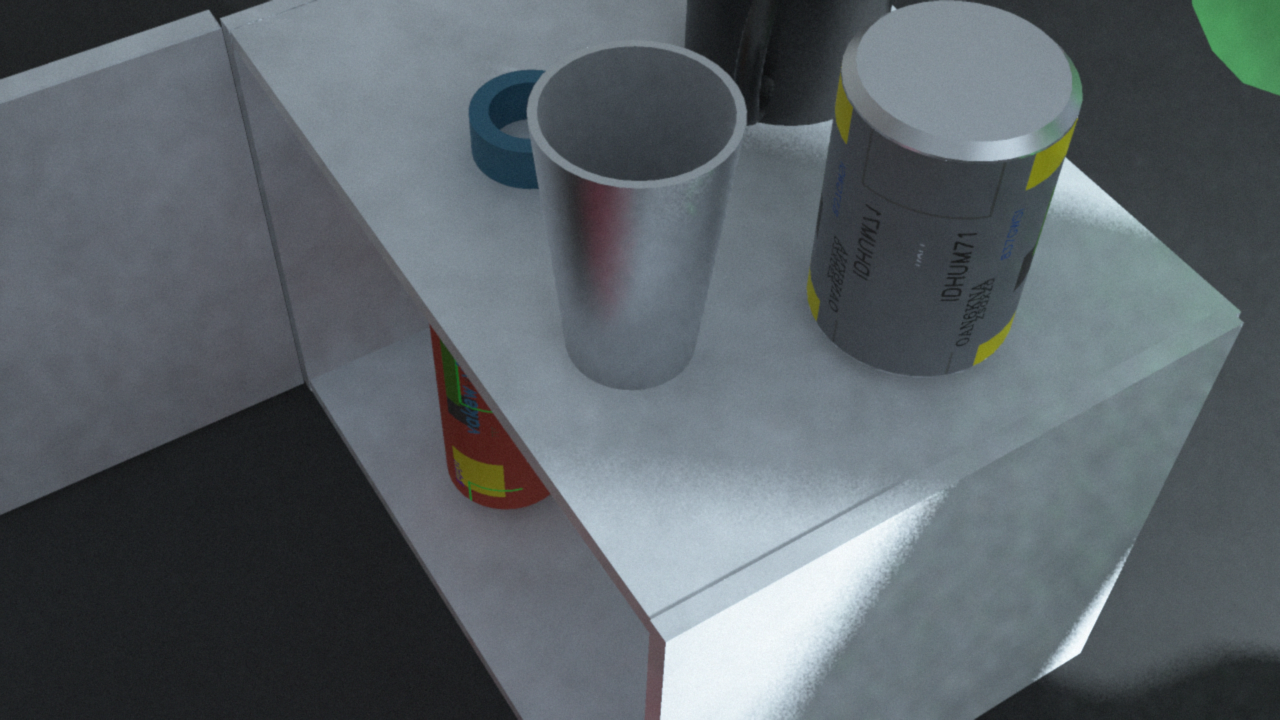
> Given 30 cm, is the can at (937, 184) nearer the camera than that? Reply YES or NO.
NO
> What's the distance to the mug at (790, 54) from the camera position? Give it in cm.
59.3
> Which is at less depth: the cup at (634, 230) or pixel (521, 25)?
cup at (634, 230)
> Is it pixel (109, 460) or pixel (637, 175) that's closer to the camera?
pixel (637, 175)
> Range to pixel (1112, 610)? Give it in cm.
76.4
